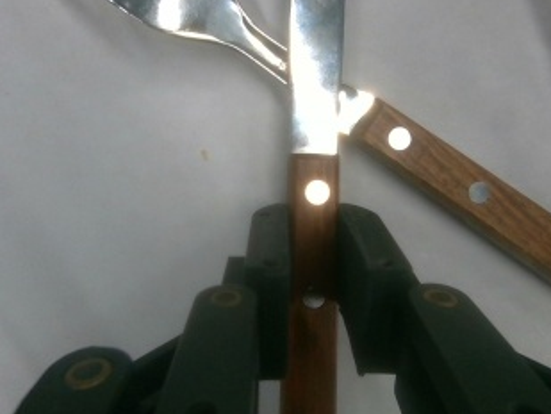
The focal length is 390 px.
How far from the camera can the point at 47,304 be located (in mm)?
110

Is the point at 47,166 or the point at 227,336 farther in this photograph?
the point at 47,166

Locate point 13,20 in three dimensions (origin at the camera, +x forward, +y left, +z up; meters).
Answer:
(0.102, 0.069, 0.049)

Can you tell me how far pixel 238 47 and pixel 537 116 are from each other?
0.091 m

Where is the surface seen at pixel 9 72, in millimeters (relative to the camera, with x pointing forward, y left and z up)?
(103, 71, 36)

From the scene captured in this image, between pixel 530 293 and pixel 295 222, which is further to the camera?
pixel 530 293

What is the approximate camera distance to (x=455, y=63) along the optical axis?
11.2 centimetres

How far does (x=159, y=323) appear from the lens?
113 mm

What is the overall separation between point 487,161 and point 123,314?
0.383 feet

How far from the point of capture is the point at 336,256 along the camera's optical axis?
0.087 metres

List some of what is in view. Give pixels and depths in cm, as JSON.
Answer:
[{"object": "knife", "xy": [314, 129], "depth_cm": 8.5}, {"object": "wood-handled fork", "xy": [489, 204], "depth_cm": 10.7}]

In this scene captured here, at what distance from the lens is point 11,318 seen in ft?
0.361

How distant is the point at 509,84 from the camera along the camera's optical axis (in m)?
0.113

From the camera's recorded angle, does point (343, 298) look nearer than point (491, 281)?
Yes

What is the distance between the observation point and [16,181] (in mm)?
106

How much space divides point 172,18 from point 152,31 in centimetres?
1.6

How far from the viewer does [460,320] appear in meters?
0.060

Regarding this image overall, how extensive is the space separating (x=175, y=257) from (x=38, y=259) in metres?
0.038
